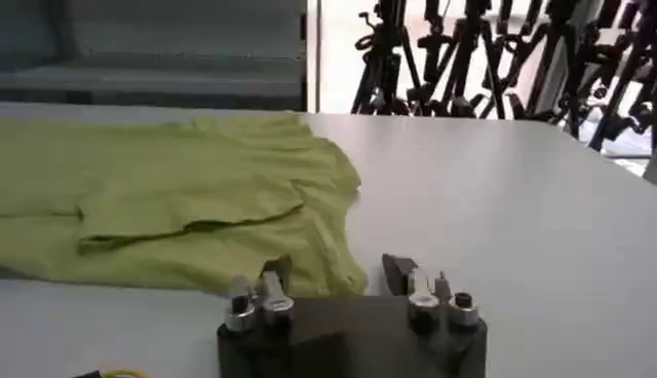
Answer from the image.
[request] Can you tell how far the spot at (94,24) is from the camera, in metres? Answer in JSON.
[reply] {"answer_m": 1.23}
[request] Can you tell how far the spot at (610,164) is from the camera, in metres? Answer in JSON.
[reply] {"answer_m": 0.40}
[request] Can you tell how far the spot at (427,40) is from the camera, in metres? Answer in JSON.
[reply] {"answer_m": 1.01}
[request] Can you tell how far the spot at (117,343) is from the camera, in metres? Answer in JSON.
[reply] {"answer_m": 0.18}
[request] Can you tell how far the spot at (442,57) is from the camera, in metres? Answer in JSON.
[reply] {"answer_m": 1.10}
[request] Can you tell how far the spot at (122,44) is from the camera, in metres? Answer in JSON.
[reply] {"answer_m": 1.26}
